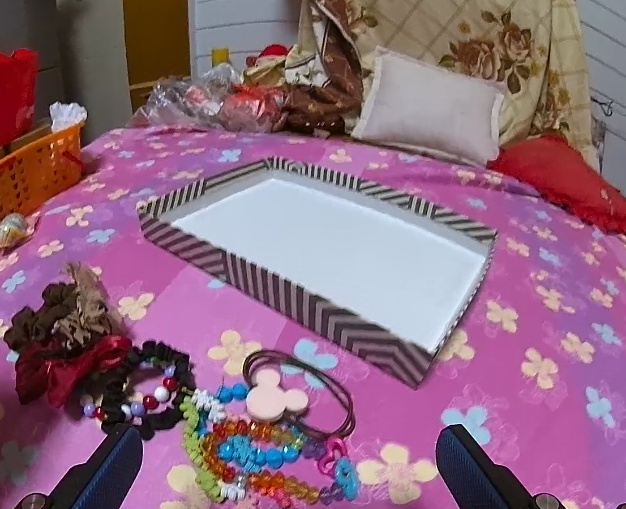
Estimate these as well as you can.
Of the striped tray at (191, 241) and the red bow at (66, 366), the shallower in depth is the red bow.
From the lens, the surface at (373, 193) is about 42.9 cm away.
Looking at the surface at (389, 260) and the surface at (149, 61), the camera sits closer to the surface at (389, 260).
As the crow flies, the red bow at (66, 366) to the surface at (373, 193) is 37.3 cm.
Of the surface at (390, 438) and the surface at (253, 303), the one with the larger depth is the surface at (253, 303).
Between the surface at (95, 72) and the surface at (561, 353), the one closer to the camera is the surface at (561, 353).
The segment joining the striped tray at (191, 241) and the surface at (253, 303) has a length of 8.3 cm.
